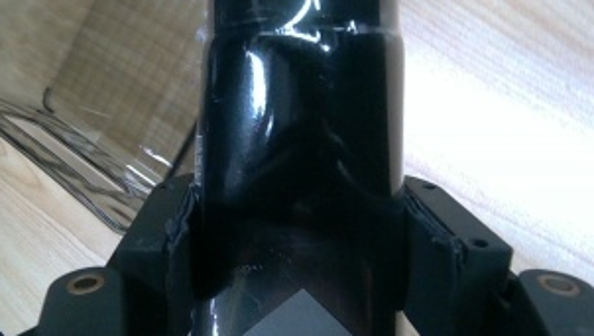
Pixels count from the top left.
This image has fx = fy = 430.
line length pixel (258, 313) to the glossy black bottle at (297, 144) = 3.2 centimeters
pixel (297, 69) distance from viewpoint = 7.7 centimeters
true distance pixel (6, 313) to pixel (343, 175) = 29.0 centimeters
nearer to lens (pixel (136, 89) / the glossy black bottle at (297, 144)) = The glossy black bottle at (297, 144)
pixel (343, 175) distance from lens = 7.9 centimeters
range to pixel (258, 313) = 7.8 centimeters
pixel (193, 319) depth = 8.4 centimeters
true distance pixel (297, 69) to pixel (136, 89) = 20.3 centimeters
